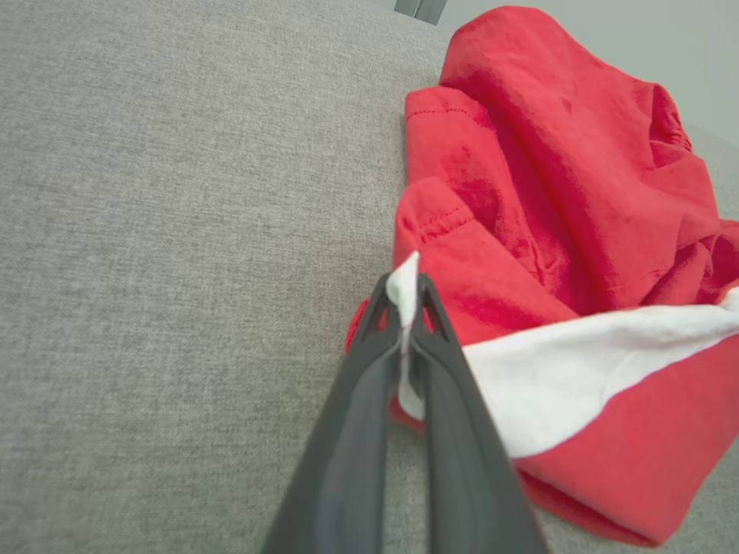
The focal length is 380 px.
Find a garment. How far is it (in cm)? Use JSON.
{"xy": [617, 295], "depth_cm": 14.7}
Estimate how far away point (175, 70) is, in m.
0.167
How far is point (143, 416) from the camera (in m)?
0.099
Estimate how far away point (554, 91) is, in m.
0.180
